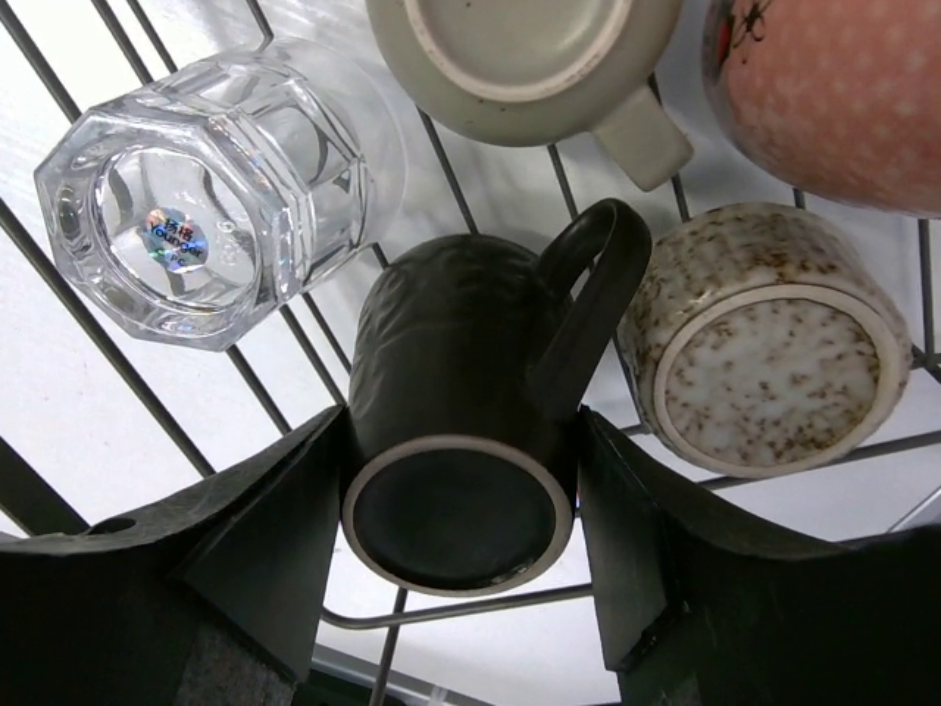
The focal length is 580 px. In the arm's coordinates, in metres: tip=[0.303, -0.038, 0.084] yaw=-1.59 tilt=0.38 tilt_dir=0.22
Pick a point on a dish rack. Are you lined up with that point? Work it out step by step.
Dish rack: pixel (37, 508)
Going straight down, the gripper lands at: (461, 421)
Error right in the picture ~ -0.088 m
Error up in the picture ~ -0.002 m
Picture right, in the arm's axes = (cos(yaw), sin(yaw)) = (cos(-1.59), sin(-1.59)) = (-0.019, -1.000)
Picture up, in the arm's axes = (-sin(yaw), cos(yaw)) = (1.000, -0.019)
Move = error right * picture right + error up * picture up = -0.088 * (-0.019, -1.000) + (-0.002) * (1.000, -0.019) = (0.000, 0.088) m
New position = tip + move = (0.303, -0.038) + (0.000, 0.088) = (0.303, 0.050) m
Distance to move = sqrt(0.000**2 + 0.088**2) = 0.088 m
Lined up (within 0.02 m)? 0.088 >= 0.02, so no
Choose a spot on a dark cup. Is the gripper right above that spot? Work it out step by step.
Dark cup: pixel (478, 353)
Going straight down, the gripper lands at: (461, 421)
Error right in the picture ~ 0.005 m
Error up in the picture ~ 0.027 m
Picture right, in the arm's axes = (cos(yaw), sin(yaw)) = (cos(-1.59), sin(-1.59)) = (-0.019, -1.000)
Picture up, in the arm's axes = (-sin(yaw), cos(yaw)) = (1.000, -0.019)
Move = error right * picture right + error up * picture up = 0.005 * (-0.019, -1.000) + 0.027 * (1.000, -0.019) = (0.027, -0.006) m
New position = tip + move = (0.303, -0.038) + (0.027, -0.006) = (0.330, -0.044) m
Distance to move = sqrt(0.027**2 + (-0.006)**2) = 0.028 m
Lined up (within 0.02 m)? 0.028 >= 0.02, so no
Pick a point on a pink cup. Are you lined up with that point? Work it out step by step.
Pink cup: pixel (825, 87)
Going straight down, the gripper lands at: (461, 421)
Error right in the picture ~ 0.061 m
Error up in the picture ~ 0.080 m
Picture right, in the arm's axes = (cos(yaw), sin(yaw)) = (cos(-1.59), sin(-1.59)) = (-0.019, -1.000)
Picture up, in the arm's axes = (-sin(yaw), cos(yaw)) = (1.000, -0.019)
Move = error right * picture right + error up * picture up = 0.061 * (-0.019, -1.000) + 0.080 * (1.000, -0.019) = (0.079, -0.063) m
New position = tip + move = (0.303, -0.038) + (0.079, -0.063) = (0.382, -0.101) m
Distance to move = sqrt(0.079**2 + (-0.063)**2) = 0.101 m
Lined up (within 0.02 m)? 0.101 >= 0.02, so no
